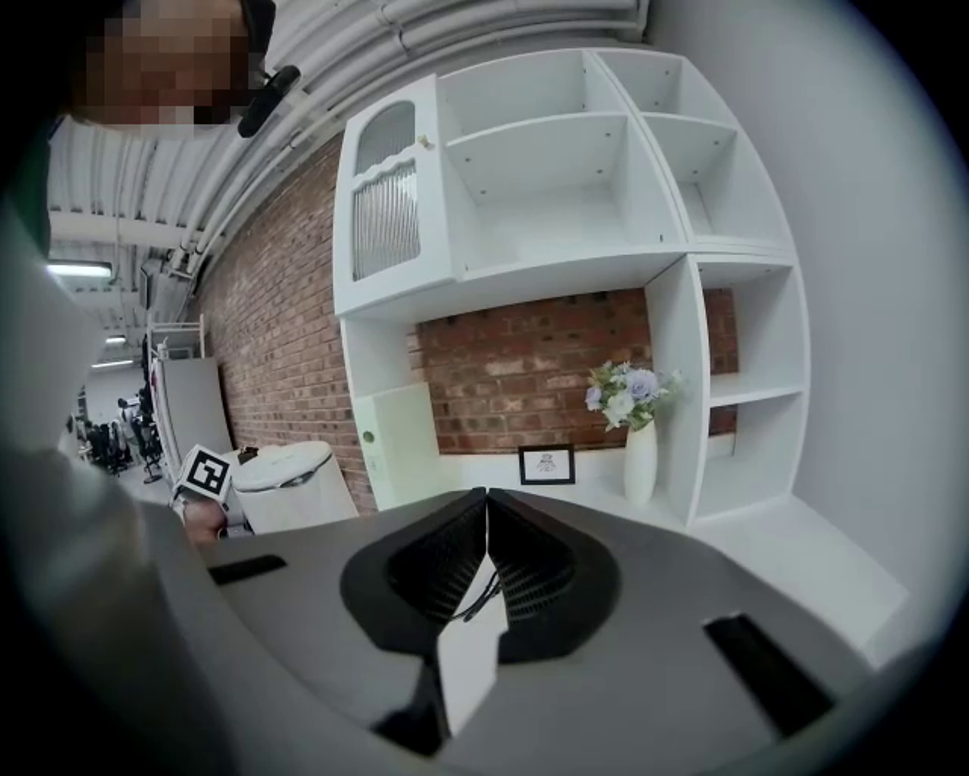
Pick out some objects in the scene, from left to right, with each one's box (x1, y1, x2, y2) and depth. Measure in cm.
1. white cabinet: [353, 383, 447, 509], 51.8 cm
2. white flower vase: [624, 421, 657, 506], 44.2 cm

